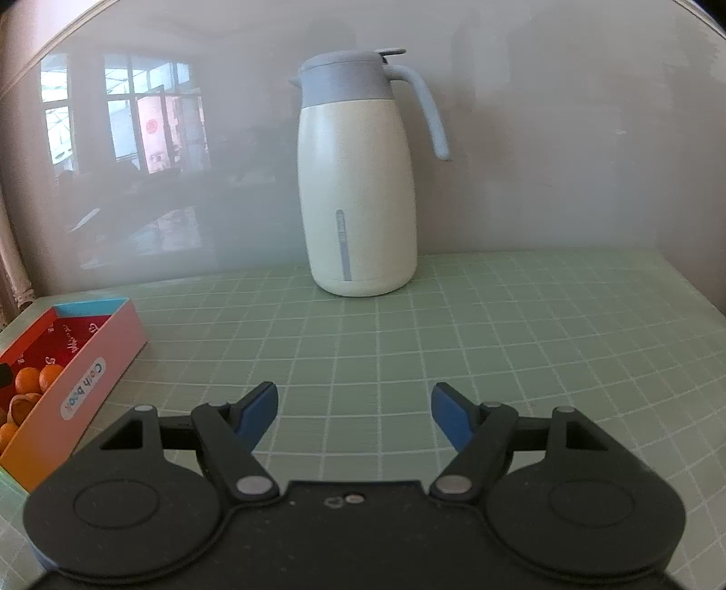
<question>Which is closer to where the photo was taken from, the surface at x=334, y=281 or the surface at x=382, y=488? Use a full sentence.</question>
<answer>Of the two, the surface at x=334, y=281 and the surface at x=382, y=488, the one nearest the camera is the surface at x=382, y=488.</answer>
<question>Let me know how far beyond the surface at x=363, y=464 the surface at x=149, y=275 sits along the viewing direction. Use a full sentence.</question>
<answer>The front-to-back separation from the surface at x=363, y=464 back to the surface at x=149, y=275 is 33.0 cm.</answer>
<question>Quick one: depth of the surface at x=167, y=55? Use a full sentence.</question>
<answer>From where the picture was taken, the surface at x=167, y=55 is about 34.3 cm away.</answer>
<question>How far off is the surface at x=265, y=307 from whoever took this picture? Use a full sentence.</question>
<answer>The surface at x=265, y=307 appears at a camera distance of 38.7 cm.</answer>
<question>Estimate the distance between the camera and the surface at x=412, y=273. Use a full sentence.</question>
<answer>Seen from the camera, the surface at x=412, y=273 lies at a depth of 39.8 cm.</answer>
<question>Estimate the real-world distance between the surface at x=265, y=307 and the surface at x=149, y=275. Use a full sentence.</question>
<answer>Going straight from the surface at x=265, y=307 to the surface at x=149, y=275 covers 31.3 cm.</answer>
